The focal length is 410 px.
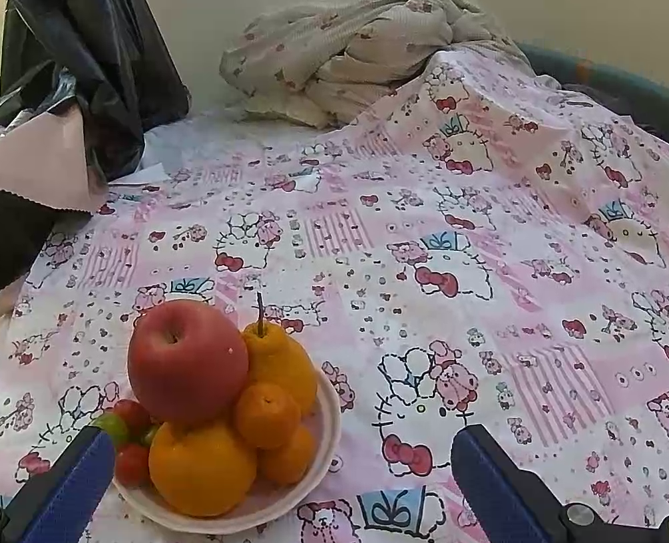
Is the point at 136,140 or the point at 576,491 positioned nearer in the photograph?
the point at 576,491

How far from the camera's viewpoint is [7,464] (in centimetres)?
25.9

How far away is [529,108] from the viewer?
0.687m

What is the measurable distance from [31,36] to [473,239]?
126.4 cm

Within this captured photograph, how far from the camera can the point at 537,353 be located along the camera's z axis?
1.176 feet

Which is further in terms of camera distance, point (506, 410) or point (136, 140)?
point (136, 140)

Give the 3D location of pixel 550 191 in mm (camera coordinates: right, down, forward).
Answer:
(366, -140, 616)

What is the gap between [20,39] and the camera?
2.598 feet

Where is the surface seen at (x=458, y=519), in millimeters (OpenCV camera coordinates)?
(94, 170, 242)

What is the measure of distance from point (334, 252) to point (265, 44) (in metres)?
0.864

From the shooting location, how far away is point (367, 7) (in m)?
0.956

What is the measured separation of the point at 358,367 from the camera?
377 millimetres

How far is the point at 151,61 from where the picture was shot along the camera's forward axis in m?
1.206

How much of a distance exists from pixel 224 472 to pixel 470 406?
211 millimetres

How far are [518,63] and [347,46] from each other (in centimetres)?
45.8

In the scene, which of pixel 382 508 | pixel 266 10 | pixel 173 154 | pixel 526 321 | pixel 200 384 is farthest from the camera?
pixel 266 10

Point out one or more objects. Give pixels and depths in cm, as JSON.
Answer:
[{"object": "bowl", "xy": [329, 422], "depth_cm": 31.0}, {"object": "stemmed orange fruit", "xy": [279, 362], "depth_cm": 28.9}, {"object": "apple", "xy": [187, 359], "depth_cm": 22.6}]

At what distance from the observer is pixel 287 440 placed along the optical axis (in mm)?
259
